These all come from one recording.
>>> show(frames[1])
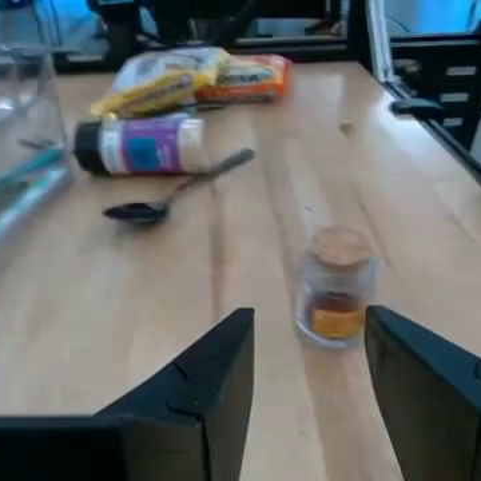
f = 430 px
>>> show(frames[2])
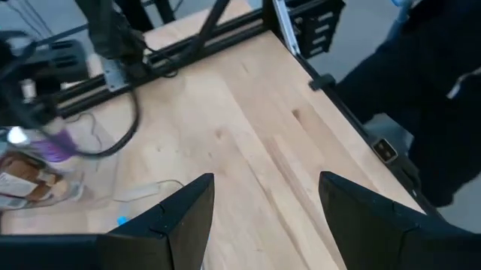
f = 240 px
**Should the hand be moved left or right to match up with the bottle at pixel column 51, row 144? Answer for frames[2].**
left

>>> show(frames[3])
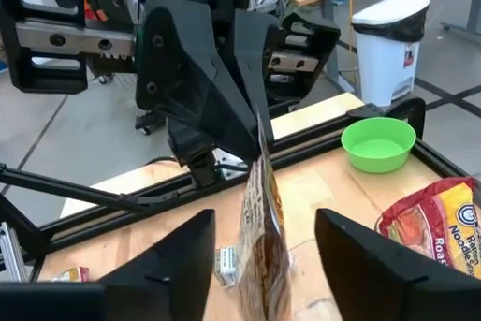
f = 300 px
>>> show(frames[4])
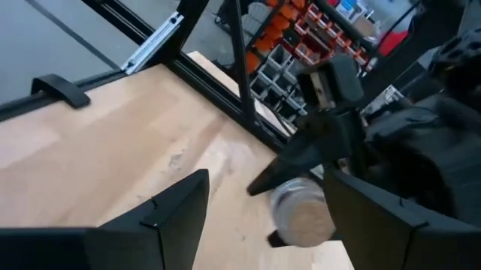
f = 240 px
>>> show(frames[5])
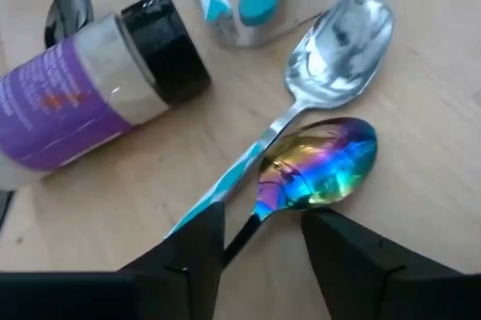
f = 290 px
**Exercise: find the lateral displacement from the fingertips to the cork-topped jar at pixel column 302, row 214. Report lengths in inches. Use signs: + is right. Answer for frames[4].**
+1.0

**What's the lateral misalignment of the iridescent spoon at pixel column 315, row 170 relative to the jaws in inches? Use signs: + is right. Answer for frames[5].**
+0.6

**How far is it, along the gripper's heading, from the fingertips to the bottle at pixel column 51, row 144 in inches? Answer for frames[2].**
10.2

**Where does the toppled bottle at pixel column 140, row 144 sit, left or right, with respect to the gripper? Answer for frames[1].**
left

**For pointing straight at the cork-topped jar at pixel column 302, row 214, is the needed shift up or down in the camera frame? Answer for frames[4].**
down

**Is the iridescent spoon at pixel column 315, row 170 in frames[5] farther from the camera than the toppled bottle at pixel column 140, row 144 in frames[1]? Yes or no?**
No

